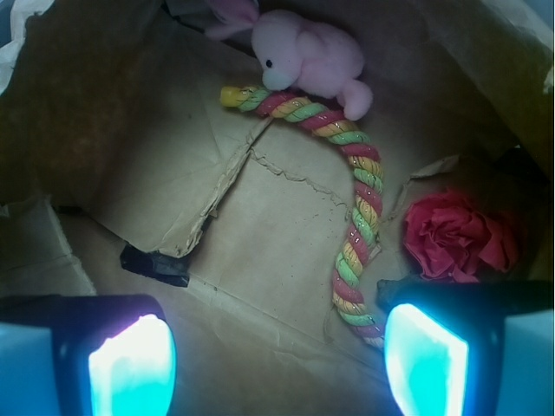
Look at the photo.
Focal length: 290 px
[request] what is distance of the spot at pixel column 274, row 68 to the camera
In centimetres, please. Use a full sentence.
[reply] The spot at pixel column 274, row 68 sits 15.6 cm from the camera.
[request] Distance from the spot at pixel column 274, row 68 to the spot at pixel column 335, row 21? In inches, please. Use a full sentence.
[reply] Between the spot at pixel column 335, row 21 and the spot at pixel column 274, row 68, the distance is 1.6 in.
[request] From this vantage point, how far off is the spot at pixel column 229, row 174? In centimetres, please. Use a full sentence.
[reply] Measured from the camera, the spot at pixel column 229, row 174 is 18.6 cm away.
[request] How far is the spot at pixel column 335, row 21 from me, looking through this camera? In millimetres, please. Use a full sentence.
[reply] The depth of the spot at pixel column 335, row 21 is 151 mm.
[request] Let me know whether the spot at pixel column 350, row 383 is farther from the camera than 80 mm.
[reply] yes
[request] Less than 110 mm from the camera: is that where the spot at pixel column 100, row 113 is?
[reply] no
